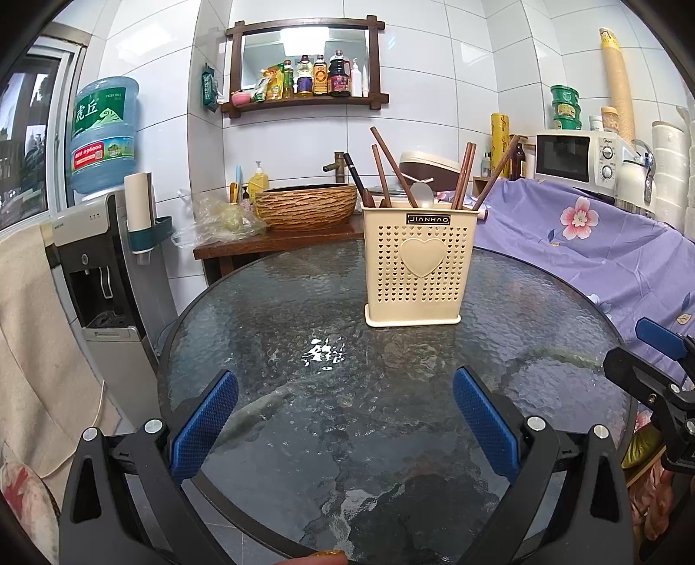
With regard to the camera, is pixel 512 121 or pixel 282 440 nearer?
pixel 282 440

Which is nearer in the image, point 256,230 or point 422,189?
point 422,189

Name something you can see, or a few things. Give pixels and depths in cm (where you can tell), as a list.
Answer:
- microwave [573,157]
- metal spoon [422,193]: 30.8 cm
- woven basin [306,206]: 80.4 cm
- purple flowered cloth [608,257]
- round glass worktop [269,313]
- cream utensil holder [414,265]: 30.6 cm

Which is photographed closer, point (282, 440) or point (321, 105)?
point (282, 440)

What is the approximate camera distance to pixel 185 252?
82.5cm

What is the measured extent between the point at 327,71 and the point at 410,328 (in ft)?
3.79

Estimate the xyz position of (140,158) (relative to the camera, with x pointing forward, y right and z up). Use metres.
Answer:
(0.644, -0.740, 0.477)

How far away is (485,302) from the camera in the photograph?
1.302 feet

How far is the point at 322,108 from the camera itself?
1.02m

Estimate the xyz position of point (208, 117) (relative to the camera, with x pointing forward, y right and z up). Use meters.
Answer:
(0.792, -0.558, 0.702)

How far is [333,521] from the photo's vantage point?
130 millimetres

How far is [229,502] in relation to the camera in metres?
0.13

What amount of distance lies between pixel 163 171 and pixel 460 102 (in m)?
1.41

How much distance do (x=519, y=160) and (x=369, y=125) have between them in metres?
0.72

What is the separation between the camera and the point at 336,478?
0.16 metres

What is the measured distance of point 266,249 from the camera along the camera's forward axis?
0.81 metres

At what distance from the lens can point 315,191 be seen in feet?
2.58

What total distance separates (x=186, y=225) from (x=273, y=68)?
793 millimetres
